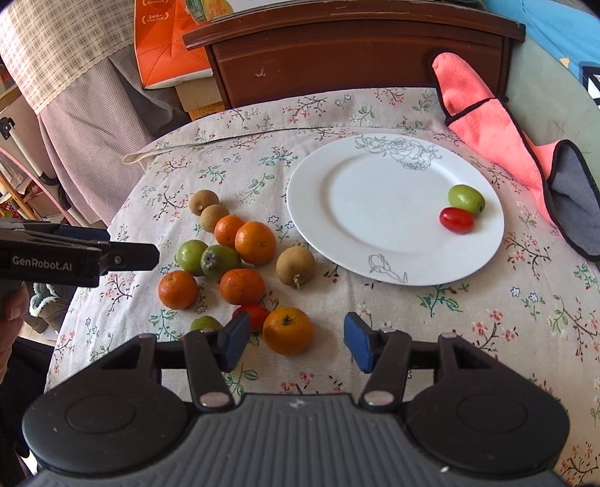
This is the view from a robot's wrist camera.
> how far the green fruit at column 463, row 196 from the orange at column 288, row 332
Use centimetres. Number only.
18.2
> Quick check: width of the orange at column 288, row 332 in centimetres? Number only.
3.2
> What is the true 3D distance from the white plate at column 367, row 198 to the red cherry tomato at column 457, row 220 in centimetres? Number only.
8.5
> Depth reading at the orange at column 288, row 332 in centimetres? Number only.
16.3
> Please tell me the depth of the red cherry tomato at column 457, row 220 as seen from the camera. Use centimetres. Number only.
20.0
